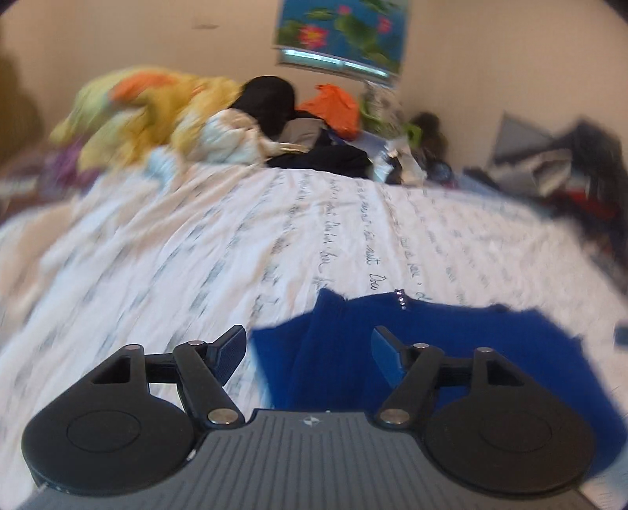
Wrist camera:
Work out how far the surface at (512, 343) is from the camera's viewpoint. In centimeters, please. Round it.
29 centimeters
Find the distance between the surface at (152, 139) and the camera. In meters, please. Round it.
0.67 meters
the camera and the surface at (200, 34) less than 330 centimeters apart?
yes
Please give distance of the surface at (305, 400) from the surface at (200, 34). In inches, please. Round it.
86 inches
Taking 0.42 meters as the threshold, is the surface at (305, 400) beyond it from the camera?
no
